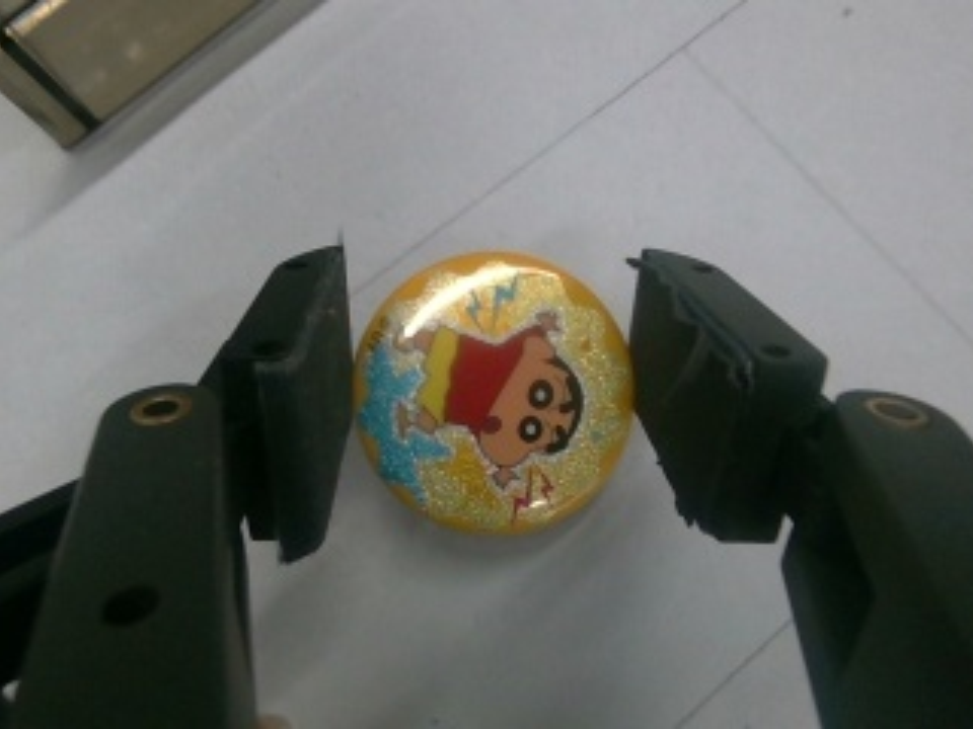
Measured across, the round yellow badge at <494, 387> comes to 0.043 metres.
